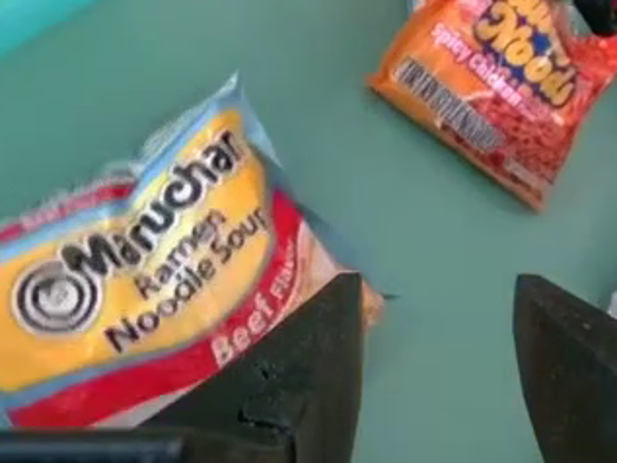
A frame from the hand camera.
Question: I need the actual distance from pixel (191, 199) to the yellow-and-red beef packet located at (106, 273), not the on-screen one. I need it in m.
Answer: 0.036 metres

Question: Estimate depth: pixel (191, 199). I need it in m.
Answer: 0.212 metres

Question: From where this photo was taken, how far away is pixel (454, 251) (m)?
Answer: 0.340 metres

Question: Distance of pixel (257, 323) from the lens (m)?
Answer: 0.216 metres

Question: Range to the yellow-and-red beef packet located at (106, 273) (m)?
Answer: 0.194 metres

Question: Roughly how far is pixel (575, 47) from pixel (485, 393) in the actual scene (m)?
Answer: 0.195 metres

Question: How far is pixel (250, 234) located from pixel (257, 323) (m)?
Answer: 0.030 metres

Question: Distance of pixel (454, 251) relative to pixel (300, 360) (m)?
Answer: 0.277 metres

